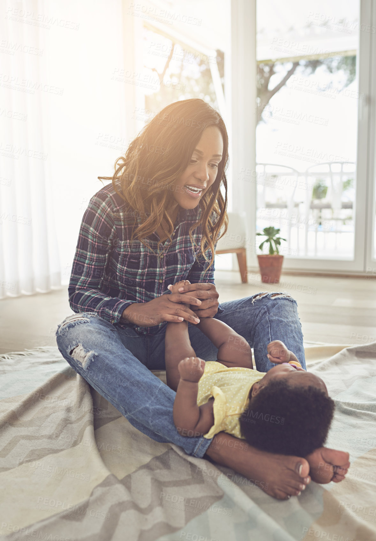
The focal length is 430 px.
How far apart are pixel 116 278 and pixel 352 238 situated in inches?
101

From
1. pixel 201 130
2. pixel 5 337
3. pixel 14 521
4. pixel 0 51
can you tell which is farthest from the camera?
pixel 0 51

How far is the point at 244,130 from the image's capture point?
3514 mm

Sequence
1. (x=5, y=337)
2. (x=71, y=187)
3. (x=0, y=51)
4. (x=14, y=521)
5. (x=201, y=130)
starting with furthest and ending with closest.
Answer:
1. (x=71, y=187)
2. (x=0, y=51)
3. (x=5, y=337)
4. (x=201, y=130)
5. (x=14, y=521)

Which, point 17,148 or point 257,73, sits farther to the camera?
point 257,73

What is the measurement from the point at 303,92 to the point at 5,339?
110 inches

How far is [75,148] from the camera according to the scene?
3.03m

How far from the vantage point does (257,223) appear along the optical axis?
3604 mm

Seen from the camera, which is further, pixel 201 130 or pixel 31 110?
pixel 31 110

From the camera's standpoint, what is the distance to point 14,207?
2.60 meters

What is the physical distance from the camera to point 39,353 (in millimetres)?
1639

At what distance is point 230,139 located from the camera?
11.8 ft

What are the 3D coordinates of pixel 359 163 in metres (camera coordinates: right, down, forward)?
(1.26, -0.79, 3.18)

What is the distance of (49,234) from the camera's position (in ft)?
9.29

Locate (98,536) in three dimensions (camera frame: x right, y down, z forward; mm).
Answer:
(-143, 425, 691)

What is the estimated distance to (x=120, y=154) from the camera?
3.46m

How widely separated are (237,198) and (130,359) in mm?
2809

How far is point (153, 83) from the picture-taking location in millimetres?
3711

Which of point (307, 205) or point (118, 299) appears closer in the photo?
point (118, 299)

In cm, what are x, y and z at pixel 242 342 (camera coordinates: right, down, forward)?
(14, 18, 110)

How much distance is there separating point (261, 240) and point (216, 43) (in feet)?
5.55

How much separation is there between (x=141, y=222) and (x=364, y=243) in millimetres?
2539

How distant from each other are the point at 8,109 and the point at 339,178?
7.73ft
